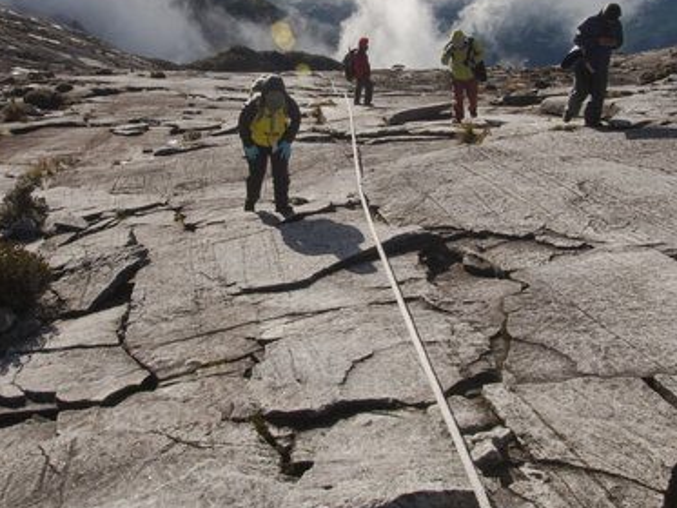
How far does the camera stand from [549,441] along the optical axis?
6.60 m

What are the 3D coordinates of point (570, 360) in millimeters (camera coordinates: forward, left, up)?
(7645, -1910, -838)

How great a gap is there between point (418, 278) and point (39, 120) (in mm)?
15925

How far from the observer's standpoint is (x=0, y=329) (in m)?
9.66

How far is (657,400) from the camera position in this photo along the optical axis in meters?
6.87

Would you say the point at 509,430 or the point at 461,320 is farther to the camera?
the point at 461,320

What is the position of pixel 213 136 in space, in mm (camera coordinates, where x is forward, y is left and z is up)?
(19475, 2740, 2598)

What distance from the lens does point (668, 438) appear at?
6.40m

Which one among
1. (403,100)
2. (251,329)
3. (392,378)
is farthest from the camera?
(403,100)

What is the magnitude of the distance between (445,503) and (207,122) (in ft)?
56.2

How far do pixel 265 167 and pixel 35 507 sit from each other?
7.39 m

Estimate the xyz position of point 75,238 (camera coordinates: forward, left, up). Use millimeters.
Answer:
(12549, 3652, 255)

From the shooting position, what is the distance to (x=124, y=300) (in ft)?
33.7

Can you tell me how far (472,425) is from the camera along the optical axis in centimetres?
686

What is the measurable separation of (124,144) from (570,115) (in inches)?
369

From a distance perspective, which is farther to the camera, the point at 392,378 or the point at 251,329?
the point at 251,329

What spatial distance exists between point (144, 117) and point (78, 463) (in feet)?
55.5

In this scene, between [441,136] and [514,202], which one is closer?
[514,202]

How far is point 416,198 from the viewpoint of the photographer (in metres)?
12.4

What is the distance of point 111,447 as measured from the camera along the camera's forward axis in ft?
24.3

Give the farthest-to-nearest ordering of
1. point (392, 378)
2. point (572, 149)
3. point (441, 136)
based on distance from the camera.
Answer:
point (441, 136)
point (572, 149)
point (392, 378)

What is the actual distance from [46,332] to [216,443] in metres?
3.38

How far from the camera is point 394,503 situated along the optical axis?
5.64 m
